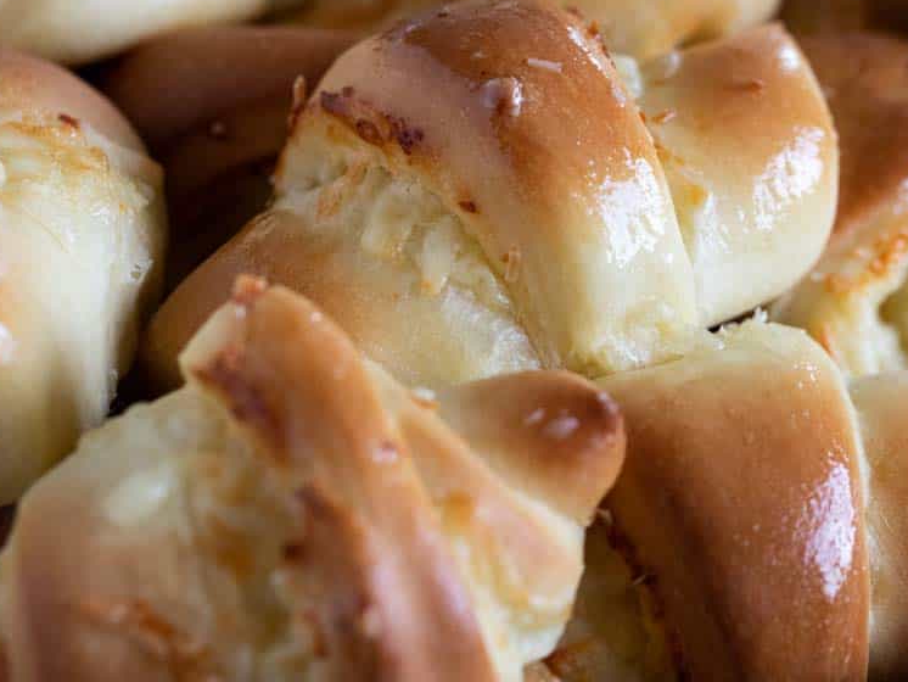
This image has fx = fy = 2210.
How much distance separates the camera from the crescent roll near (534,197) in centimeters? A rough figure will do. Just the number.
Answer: 28
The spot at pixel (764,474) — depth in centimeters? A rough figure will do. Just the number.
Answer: 27
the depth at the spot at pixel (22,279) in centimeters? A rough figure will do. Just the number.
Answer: 27
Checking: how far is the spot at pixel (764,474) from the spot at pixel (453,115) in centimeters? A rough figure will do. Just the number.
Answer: 6
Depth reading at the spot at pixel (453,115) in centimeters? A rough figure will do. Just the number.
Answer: 28
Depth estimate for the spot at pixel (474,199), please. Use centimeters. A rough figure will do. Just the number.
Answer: 28
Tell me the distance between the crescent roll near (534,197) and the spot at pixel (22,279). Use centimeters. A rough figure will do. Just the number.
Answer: 6
